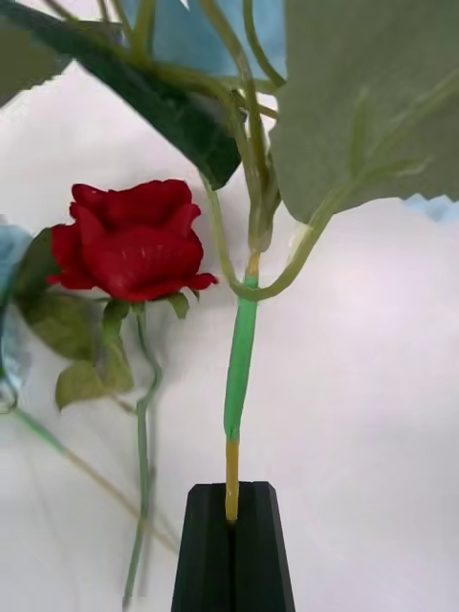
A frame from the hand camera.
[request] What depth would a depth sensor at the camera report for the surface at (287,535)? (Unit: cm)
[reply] 25.8
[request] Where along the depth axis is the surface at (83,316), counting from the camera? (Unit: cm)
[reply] 25.6
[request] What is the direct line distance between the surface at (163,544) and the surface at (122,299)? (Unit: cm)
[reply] 19.7
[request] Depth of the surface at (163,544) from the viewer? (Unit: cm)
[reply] 27.9
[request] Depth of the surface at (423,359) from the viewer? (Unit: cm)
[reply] 21.9
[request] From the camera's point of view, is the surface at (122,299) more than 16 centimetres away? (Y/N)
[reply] Y.
